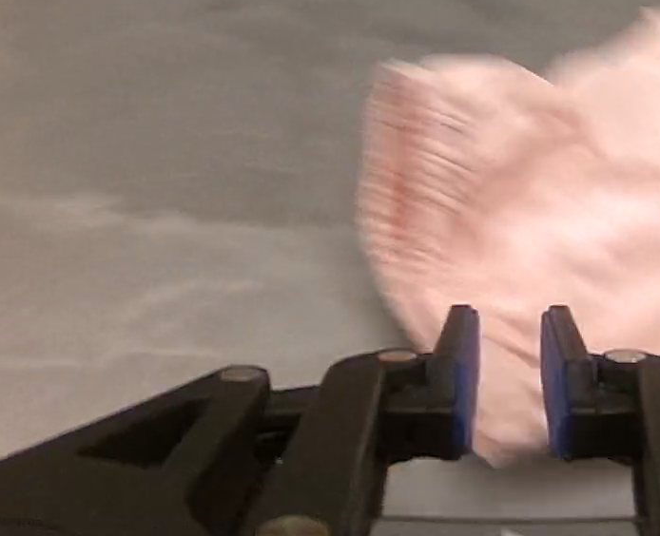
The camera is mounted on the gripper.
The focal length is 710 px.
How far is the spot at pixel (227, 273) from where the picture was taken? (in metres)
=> 0.232 metres.
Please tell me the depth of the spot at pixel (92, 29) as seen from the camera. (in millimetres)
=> 376 millimetres.
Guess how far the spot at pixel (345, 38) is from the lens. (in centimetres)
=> 33.2 centimetres.
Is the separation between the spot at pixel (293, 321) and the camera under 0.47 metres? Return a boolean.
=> True
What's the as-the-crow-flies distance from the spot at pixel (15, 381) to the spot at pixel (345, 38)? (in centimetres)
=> 22.0 centimetres.
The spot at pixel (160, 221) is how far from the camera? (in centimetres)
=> 25.4 centimetres.
